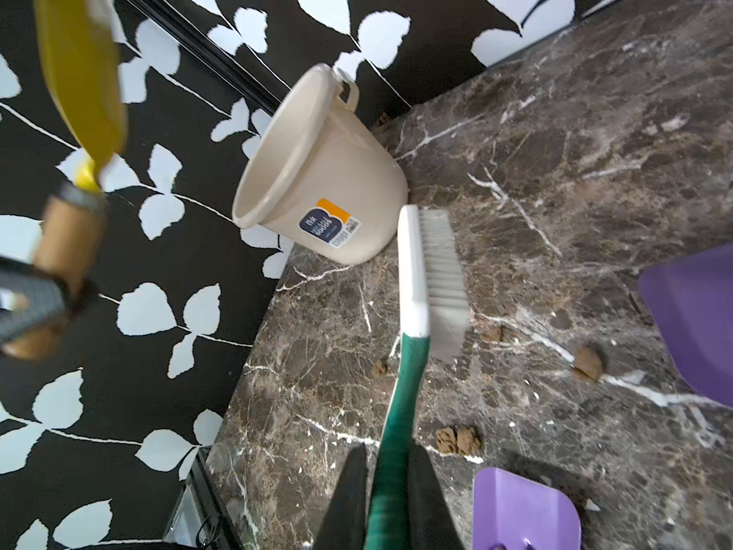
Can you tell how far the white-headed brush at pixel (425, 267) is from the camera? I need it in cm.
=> roughly 14.1 centimeters
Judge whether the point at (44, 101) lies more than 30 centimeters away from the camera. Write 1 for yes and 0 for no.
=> 1
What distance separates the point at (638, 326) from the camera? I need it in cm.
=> roughly 20.4 centimeters
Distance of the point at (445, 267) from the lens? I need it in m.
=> roughly 0.141 meters
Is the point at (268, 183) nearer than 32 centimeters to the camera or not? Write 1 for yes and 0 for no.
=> 0
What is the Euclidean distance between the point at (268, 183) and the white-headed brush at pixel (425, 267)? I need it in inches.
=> roughly 15.7 inches
